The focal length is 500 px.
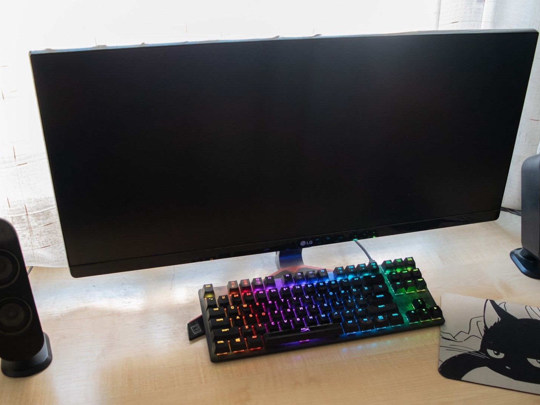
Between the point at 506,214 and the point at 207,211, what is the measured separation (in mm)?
764

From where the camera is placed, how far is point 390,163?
84 centimetres

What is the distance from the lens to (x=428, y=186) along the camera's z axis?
2.90ft

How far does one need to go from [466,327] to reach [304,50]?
1.68ft

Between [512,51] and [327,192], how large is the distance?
375 mm

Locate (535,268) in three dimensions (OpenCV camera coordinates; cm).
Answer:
(51, 13, 96)

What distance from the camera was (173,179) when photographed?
2.48ft

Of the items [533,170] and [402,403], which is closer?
[402,403]

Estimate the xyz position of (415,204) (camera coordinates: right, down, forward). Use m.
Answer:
(0.26, 0.00, 0.89)

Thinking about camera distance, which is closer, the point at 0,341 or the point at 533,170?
the point at 0,341

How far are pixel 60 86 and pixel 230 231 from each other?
335 millimetres

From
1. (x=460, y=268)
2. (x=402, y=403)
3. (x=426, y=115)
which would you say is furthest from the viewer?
(x=460, y=268)

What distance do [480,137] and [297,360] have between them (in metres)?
0.49

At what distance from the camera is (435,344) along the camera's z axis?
789mm

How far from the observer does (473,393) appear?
70 cm

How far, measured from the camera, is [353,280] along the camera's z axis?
0.86 meters

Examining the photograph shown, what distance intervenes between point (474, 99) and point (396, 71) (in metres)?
0.16

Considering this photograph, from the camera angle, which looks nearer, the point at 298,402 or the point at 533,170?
the point at 298,402

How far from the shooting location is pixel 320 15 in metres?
0.95

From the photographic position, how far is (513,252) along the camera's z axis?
101cm

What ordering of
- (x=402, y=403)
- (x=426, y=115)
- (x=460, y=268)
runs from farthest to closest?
(x=460, y=268) > (x=426, y=115) > (x=402, y=403)

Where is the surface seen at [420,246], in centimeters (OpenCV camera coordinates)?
(32, 9, 105)

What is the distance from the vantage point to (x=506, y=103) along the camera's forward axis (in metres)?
0.84
